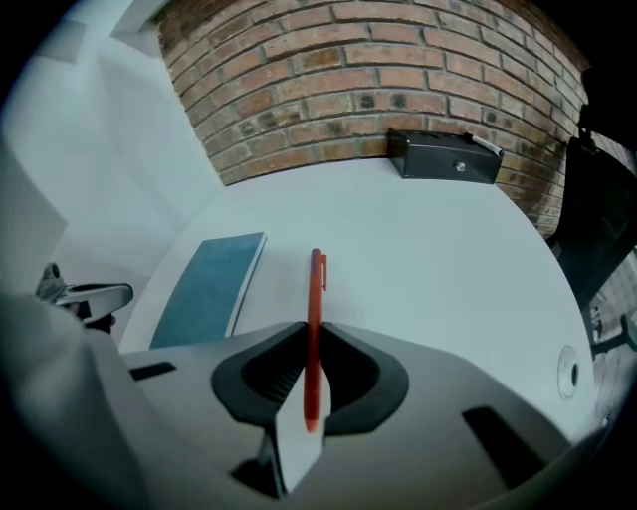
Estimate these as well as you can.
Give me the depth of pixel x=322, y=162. approximately 0.393 m
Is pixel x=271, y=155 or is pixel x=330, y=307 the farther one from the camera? pixel x=271, y=155
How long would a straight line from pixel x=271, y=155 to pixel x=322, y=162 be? approximately 0.154 m
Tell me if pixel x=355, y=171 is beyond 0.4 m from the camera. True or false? false
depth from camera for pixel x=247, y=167 approximately 0.423 m
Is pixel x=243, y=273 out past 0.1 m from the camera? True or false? true
